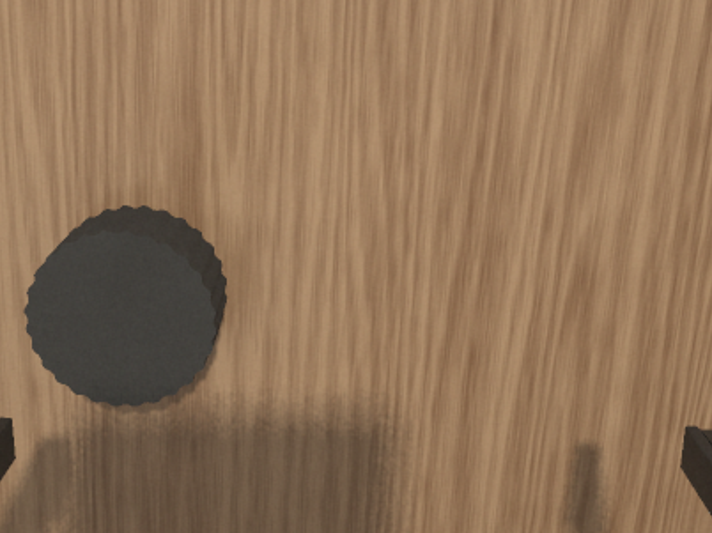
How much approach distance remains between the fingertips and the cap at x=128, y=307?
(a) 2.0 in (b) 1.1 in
(b)
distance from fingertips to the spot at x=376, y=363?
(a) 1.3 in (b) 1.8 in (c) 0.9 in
(b)
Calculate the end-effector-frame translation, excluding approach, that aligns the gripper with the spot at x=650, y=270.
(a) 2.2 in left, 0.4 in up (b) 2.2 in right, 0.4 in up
(b)
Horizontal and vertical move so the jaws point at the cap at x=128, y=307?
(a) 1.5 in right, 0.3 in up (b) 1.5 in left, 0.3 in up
(b)
